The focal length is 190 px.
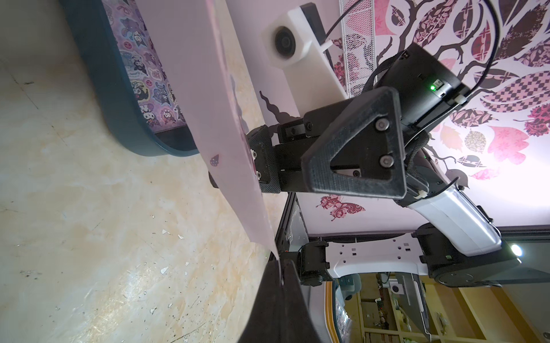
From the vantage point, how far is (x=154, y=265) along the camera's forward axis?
0.23 metres

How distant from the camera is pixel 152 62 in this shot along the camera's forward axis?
0.25 metres

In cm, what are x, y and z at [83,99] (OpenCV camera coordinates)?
(-18.9, -6.0, 18.7)

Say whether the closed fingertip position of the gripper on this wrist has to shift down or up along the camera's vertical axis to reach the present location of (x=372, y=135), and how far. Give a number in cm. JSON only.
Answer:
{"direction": "up", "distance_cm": 6.7}

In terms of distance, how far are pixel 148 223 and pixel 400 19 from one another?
0.69 meters

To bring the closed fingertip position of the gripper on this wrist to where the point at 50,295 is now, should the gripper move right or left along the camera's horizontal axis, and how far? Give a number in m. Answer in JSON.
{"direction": "left", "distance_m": 0.176}

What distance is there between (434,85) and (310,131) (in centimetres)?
11.6

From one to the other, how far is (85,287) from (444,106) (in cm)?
36.3

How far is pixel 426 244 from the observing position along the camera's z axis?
37.1 centimetres

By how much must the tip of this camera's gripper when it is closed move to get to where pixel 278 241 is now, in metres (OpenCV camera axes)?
(0.005, 0.166, 0.478)

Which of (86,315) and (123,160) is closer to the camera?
(86,315)

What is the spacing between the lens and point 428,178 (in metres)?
0.23

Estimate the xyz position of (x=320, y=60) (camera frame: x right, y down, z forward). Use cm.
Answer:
(3.5, -7.7, 15.1)

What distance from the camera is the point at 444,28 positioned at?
0.48m

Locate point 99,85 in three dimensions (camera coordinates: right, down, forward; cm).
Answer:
(-17.1, -7.1, 18.5)

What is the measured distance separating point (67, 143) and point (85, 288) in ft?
0.40

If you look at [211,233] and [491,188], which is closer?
[211,233]

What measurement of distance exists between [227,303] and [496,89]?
32.14 inches

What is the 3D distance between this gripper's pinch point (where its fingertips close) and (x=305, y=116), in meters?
0.12

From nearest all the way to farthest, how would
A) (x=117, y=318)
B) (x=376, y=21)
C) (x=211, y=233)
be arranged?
1. (x=117, y=318)
2. (x=211, y=233)
3. (x=376, y=21)

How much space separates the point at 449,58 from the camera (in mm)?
509

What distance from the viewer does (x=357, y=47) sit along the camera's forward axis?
53.9 centimetres

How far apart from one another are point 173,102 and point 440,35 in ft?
2.13

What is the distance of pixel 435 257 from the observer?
13.93 inches

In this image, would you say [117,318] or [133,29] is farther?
[133,29]

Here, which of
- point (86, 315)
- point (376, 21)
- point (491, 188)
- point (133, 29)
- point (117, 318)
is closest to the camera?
point (86, 315)

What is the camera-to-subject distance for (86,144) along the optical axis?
184 millimetres
